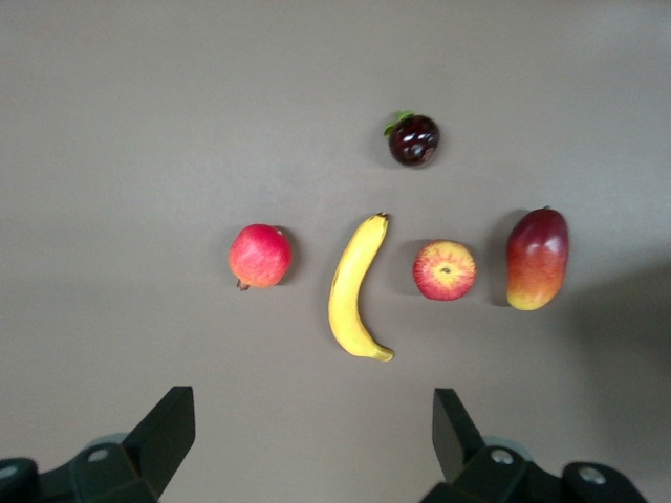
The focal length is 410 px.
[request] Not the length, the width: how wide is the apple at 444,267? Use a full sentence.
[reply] To grasp the apple at 444,267, the gripper must open about 7.1 centimeters.
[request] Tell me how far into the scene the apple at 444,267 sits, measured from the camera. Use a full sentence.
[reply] The camera is separated from the apple at 444,267 by 46.2 centimeters.
